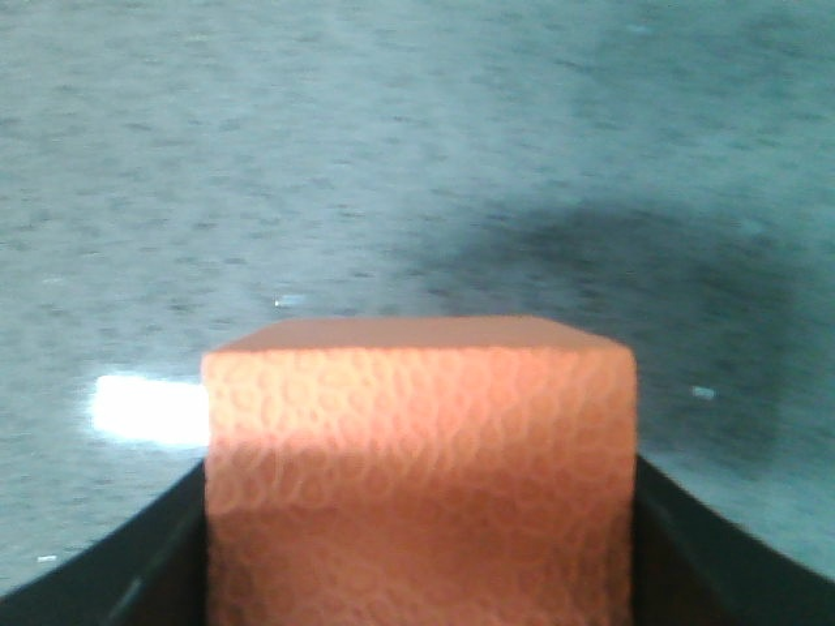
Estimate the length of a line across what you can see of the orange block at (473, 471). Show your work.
True span ≈ 5.9 cm
Edge pixels: (206, 471), (633, 471)
Apparent span = 633 − 206 = 427 px
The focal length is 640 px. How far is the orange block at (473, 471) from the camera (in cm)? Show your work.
Depth = focal length × true span ÷ apparent span = 640 × 5.9 ÷ 427 = 8.8 cm
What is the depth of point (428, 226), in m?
0.200
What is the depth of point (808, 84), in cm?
18.9
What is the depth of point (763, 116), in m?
0.191
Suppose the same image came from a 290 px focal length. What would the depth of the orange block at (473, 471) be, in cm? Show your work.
Depth = focal length × true span ÷ apparent span = 290 × 5.9 ÷ 427 = 4.0 cm
